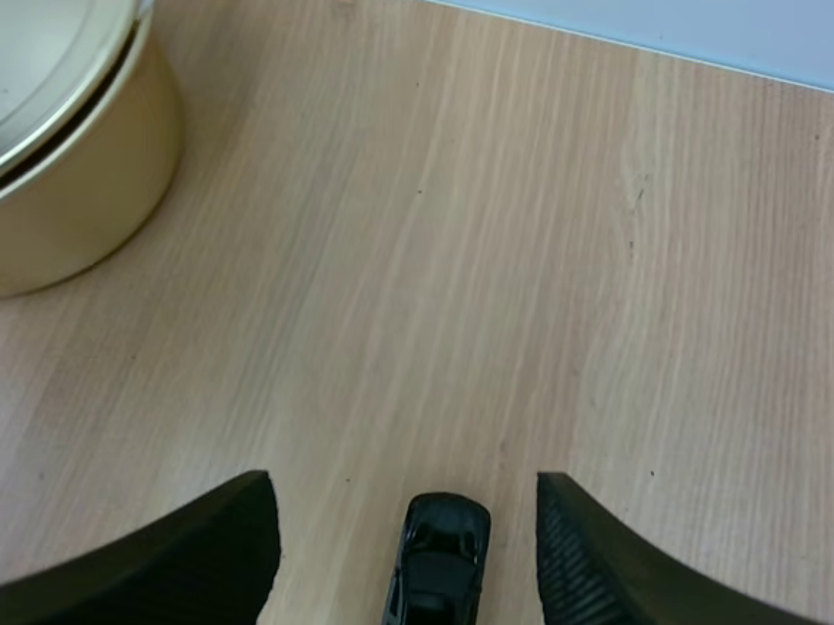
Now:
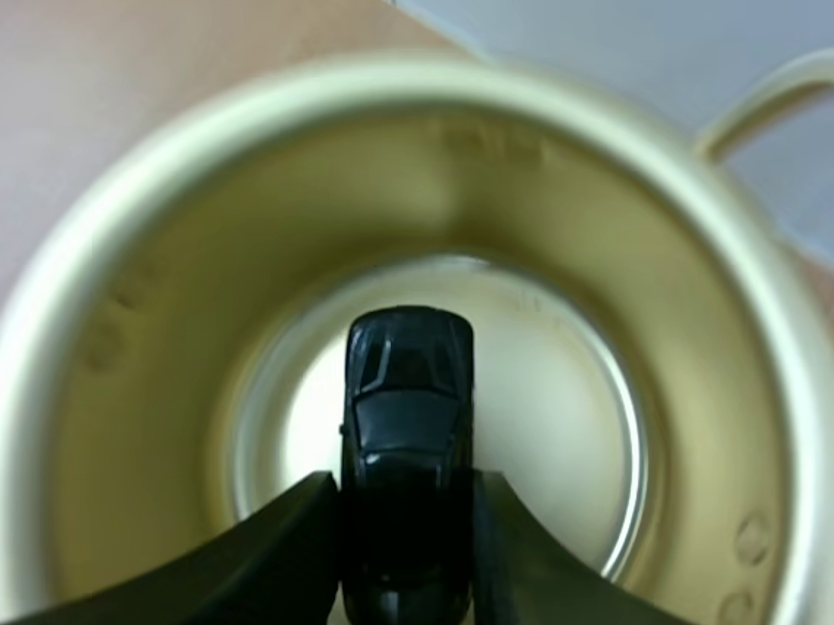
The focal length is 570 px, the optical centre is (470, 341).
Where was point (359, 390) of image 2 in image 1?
moved
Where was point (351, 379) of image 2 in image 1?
moved
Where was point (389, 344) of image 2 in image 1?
moved
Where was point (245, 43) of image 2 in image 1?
out of view
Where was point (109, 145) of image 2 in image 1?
out of view
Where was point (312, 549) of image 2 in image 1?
on the gripper
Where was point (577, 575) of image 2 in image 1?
on the gripper
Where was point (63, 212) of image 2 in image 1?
out of view
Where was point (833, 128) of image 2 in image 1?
out of view
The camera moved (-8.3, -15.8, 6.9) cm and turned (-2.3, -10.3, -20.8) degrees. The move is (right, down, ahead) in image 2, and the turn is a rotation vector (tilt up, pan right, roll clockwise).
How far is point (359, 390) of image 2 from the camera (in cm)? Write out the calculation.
In image 1: it moved, so can't triangulate
Depth ≈ 11.1 cm
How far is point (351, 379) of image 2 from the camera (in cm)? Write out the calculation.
In image 1: it moved, so can't triangulate
Depth ≈ 11.2 cm
